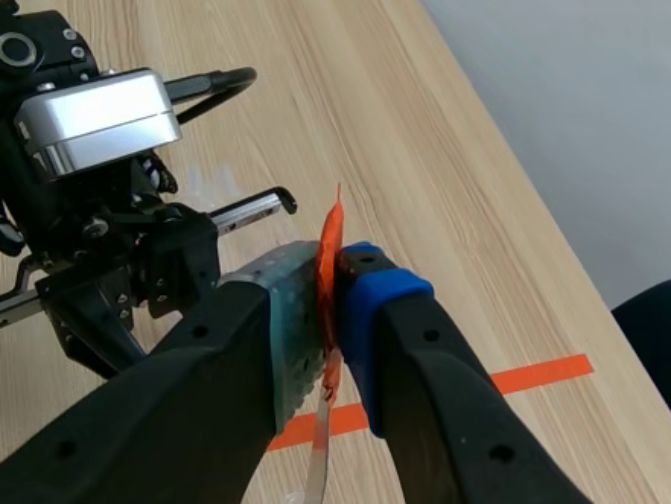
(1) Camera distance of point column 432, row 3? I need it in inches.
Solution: 35.2 in
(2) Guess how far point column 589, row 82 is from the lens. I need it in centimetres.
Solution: 90.0 cm
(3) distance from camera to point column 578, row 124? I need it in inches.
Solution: 37.6 in
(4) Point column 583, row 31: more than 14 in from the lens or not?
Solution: Yep
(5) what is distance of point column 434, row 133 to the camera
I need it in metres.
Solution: 0.677 m
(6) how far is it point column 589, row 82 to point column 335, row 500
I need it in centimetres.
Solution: 77.0 cm
